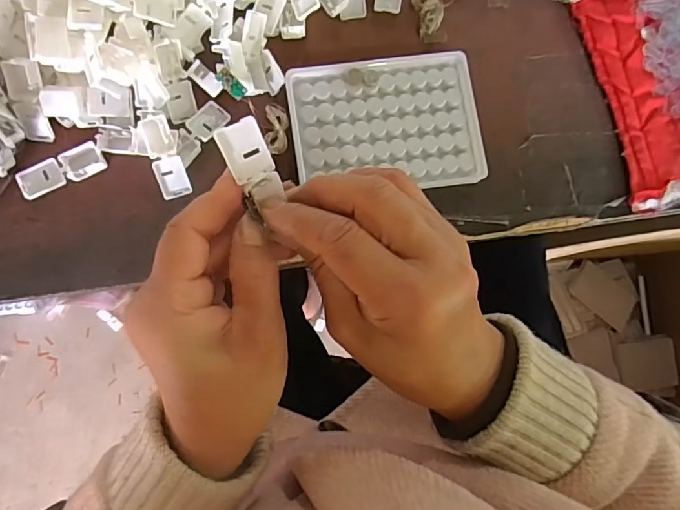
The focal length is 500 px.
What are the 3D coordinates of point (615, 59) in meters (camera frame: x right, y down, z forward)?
(0.206, -0.147, 0.384)

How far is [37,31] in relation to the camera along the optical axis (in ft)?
0.909

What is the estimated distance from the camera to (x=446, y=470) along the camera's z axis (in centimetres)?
25.9

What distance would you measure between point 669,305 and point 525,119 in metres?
0.890

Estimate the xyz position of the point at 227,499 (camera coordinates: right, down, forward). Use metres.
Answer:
(-0.052, 0.113, 0.232)

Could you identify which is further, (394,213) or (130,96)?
(130,96)

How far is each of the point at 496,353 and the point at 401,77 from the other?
0.205 m

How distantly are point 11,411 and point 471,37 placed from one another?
43.04 inches

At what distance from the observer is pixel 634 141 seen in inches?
15.02

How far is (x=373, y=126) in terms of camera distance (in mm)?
349

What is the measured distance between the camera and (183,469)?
0.732ft

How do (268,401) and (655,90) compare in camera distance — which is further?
(655,90)

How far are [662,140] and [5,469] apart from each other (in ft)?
3.996

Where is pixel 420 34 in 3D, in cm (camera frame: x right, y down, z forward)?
(6.0, -16.6, 37.5)

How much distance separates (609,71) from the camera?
38.4cm

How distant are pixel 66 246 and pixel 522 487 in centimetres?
30.5

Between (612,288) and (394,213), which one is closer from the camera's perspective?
(394,213)

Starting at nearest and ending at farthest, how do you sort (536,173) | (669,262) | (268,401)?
(268,401) → (536,173) → (669,262)

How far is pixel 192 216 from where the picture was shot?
211 millimetres

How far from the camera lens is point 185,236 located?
8.18 inches

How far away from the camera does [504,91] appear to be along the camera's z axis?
38.1 cm

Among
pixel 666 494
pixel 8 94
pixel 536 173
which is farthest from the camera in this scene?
pixel 536 173

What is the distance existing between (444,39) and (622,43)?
135 millimetres
